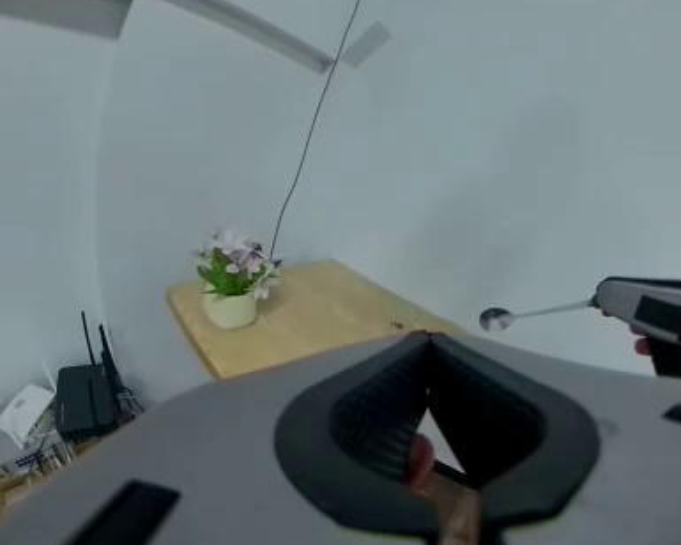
Question: For my depth test, please say which of the spot at <275, 331> and the spot at <285, 87> is the farther object.
Answer: the spot at <285, 87>

Question: Work out how far the spot at <198, 170> is from the camera's viewpoint.
Answer: ~0.770 metres

Question: How far off is the spot at <372, 103> from whoever took this picture?
Answer: ~0.849 metres

Question: does the camera sit more than 0.7 metres from the spot at <397, 284>
Reply YES or NO.
Answer: YES

Question: Any idea how far the spot at <372, 103> is from the spot at <198, 170>?
Answer: ~0.628 metres

Question: Estimate the distance that separates the spot at <285, 87> and the spot at <397, 284>.
Answer: ~0.791 metres

Question: Camera distance of the spot at <423, 252>?
Answer: ~0.843 metres

Question: If you measured straight from the spot at <423, 252> to the spot at <275, 331> with a ruler, what would you get?
Answer: ~0.498 metres

